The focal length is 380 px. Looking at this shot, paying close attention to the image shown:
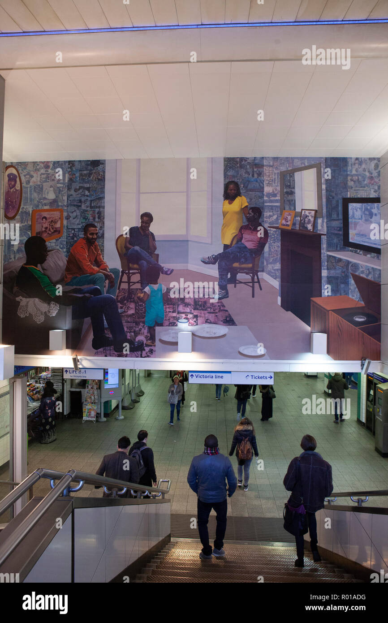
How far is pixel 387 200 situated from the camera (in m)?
6.59

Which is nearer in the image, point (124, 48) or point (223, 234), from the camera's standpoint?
point (124, 48)

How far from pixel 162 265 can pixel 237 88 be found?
307 cm

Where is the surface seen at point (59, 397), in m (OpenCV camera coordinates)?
(-3.69, 2.37, 10.51)

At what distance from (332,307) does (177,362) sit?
9.70 feet

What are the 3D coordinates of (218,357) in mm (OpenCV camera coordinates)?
(451, 841, 6934)

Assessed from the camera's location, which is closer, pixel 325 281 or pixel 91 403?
pixel 325 281

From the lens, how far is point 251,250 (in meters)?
6.95

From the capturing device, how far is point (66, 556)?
6.68 feet

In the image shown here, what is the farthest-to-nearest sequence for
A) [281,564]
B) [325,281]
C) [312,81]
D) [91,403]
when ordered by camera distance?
[91,403]
[325,281]
[312,81]
[281,564]

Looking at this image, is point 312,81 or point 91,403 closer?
point 312,81

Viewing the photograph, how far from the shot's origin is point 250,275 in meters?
6.95

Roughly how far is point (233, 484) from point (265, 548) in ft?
5.28

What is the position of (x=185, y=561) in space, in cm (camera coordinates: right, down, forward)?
(-10, 273, 418)

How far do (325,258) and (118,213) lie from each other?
152 inches

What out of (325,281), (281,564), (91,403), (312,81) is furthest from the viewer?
(91,403)

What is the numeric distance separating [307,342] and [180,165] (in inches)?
157

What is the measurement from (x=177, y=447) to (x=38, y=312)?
167 inches

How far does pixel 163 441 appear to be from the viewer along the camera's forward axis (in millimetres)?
9016

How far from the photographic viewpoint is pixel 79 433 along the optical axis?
9562mm

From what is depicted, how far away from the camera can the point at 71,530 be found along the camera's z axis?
212cm

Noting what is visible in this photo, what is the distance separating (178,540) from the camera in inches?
221

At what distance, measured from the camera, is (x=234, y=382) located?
678 cm
